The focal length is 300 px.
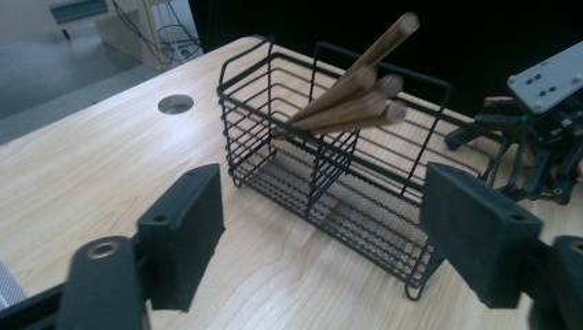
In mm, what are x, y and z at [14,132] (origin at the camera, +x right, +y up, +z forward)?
(-1150, 135, 1227)

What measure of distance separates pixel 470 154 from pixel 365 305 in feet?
0.845

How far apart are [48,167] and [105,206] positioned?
3.88 inches

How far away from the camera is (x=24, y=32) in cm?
111.2

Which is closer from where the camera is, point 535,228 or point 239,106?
point 535,228

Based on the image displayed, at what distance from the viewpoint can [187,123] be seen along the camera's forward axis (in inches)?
15.69

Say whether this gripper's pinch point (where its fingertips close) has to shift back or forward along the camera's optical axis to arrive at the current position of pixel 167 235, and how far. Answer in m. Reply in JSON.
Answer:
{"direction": "back", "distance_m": 0.049}

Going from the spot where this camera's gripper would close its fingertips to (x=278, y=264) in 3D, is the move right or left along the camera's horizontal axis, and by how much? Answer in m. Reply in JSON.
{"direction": "left", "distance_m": 0.022}

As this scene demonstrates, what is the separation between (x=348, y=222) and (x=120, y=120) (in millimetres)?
322

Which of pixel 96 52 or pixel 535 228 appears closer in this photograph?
pixel 535 228

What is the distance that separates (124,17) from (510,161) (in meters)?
1.592

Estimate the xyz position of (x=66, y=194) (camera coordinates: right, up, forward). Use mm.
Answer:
(-233, -30, 306)

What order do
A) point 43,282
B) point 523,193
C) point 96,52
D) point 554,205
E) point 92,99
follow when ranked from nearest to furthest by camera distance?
point 43,282
point 523,193
point 554,205
point 92,99
point 96,52

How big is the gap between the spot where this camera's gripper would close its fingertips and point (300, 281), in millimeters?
170

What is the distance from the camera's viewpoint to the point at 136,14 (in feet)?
4.677

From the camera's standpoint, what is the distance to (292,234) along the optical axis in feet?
0.947

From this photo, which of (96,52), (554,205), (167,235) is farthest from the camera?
(96,52)

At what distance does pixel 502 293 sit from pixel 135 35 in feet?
6.078

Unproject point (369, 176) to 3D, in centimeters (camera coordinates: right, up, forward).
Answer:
(9.1, -1.4, 35.3)

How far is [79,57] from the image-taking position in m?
1.694

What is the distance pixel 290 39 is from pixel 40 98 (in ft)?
4.014

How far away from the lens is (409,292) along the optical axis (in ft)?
0.835

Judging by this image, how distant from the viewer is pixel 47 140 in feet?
1.178

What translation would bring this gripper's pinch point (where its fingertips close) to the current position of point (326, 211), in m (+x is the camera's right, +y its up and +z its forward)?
(0.026, -0.040, 0.196)

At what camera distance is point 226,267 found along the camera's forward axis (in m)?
0.262

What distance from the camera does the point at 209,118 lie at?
40.8cm

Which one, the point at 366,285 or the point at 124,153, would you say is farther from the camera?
the point at 124,153
